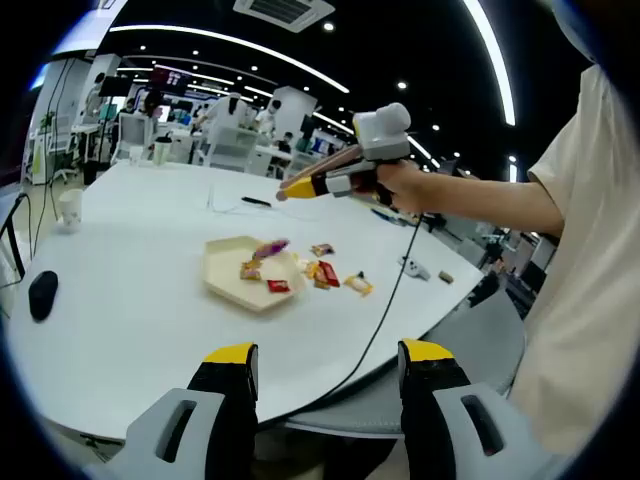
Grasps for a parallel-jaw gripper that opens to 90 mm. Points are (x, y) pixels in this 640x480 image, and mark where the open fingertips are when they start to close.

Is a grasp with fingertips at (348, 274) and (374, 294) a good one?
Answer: Yes

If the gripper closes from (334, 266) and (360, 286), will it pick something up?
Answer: No

